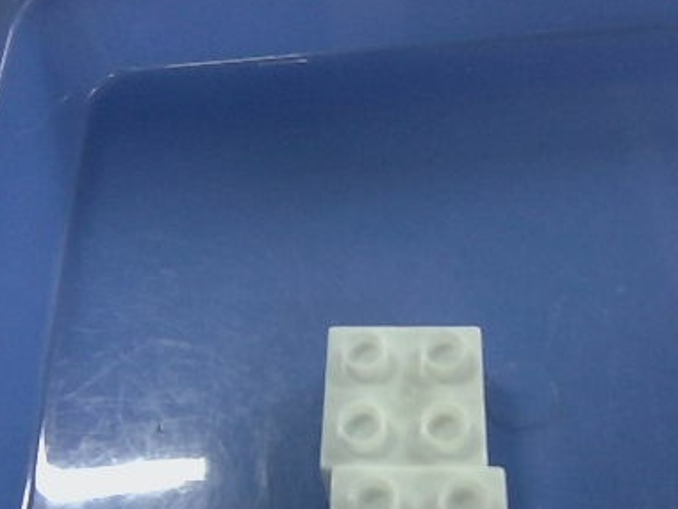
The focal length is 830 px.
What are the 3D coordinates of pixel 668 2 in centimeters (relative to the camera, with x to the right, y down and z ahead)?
(9.5, -7.2, 24.4)

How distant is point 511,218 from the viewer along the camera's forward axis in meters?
0.212

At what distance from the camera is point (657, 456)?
0.173m

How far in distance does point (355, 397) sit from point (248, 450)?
0.104ft

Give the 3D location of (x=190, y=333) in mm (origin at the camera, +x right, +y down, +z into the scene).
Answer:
(-36, 19, 201)

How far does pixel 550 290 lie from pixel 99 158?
0.129m

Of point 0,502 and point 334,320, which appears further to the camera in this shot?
point 334,320

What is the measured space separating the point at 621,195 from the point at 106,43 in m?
0.151

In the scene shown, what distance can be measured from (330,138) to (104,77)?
0.237 ft

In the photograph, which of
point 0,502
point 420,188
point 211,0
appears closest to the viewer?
point 0,502

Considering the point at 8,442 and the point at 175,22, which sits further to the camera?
the point at 175,22

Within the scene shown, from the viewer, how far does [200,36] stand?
0.247 meters

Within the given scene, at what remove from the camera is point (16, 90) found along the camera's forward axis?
8.78 inches

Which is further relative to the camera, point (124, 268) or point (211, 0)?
point (211, 0)

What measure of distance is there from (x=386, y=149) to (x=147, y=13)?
0.260 ft

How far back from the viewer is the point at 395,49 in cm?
25.0

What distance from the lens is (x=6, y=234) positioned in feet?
0.667

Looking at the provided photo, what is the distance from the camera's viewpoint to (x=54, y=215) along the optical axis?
0.731 ft

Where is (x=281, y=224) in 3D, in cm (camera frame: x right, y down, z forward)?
(-1.5, -0.8, 21.7)

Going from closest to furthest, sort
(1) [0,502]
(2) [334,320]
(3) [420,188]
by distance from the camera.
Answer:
(1) [0,502], (2) [334,320], (3) [420,188]

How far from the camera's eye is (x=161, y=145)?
0.237 meters

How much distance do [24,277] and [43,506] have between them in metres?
0.058

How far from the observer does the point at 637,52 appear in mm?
242
